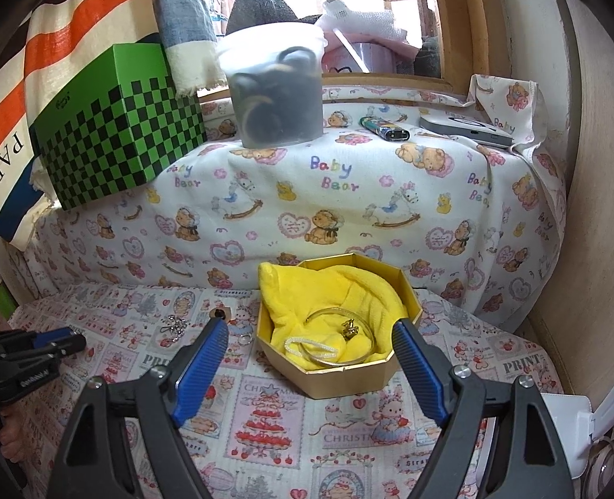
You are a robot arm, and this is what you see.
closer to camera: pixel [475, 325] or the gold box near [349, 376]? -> the gold box near [349, 376]
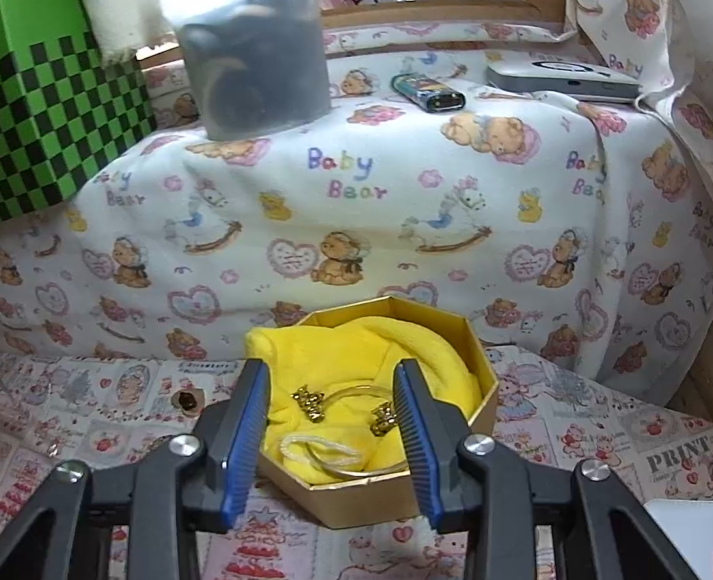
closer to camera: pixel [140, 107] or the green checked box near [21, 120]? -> the green checked box near [21, 120]
